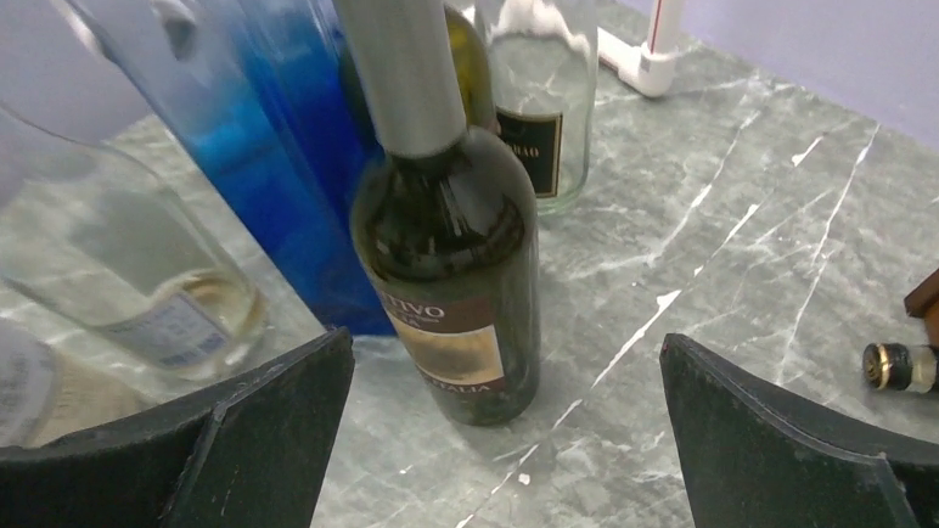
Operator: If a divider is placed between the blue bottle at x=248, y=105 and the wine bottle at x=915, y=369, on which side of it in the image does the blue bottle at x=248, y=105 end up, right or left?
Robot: left
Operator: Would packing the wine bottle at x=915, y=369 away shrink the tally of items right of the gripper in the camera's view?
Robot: yes
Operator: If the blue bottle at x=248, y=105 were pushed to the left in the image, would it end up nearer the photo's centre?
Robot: no
